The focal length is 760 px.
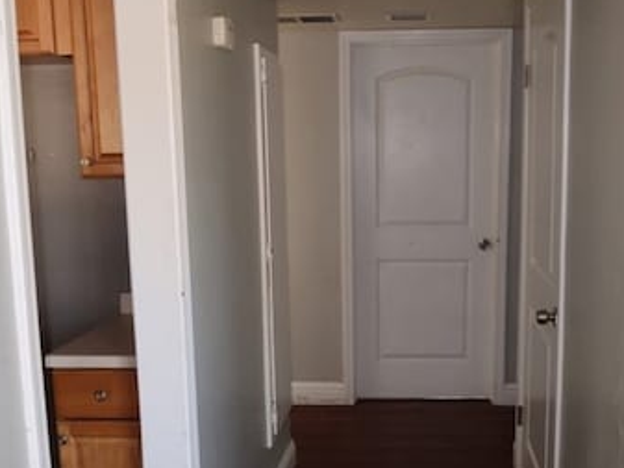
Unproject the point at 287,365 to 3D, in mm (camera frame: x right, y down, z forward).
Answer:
(-111, 621, 3553)

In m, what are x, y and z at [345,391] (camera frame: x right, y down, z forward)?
(0.20, 0.95, 4.49)

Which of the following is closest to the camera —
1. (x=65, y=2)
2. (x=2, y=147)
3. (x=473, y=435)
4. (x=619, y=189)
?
(x=2, y=147)

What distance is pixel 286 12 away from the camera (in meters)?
3.76

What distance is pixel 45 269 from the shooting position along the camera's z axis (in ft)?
9.98

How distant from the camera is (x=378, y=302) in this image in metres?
4.52

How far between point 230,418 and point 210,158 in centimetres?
85

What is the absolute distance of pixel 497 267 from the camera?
14.3 feet

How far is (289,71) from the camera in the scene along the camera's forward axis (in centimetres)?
437

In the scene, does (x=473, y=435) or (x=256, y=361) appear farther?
(x=473, y=435)

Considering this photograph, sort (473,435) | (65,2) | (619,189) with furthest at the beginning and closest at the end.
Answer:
(473,435), (65,2), (619,189)

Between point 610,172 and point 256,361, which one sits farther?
point 256,361

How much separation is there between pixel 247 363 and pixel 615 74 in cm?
157

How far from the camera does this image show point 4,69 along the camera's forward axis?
3.76ft

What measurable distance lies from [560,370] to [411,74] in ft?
7.94

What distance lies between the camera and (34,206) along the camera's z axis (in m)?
3.04

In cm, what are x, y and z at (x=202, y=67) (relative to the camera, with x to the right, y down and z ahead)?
(-31, -47, 223)

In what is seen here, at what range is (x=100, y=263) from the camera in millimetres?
3023

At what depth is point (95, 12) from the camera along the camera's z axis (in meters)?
2.23

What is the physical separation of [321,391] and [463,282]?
1.08 m

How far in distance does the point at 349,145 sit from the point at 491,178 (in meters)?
0.84

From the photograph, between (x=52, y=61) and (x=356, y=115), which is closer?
(x=52, y=61)

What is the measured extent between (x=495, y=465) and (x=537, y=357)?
90 centimetres
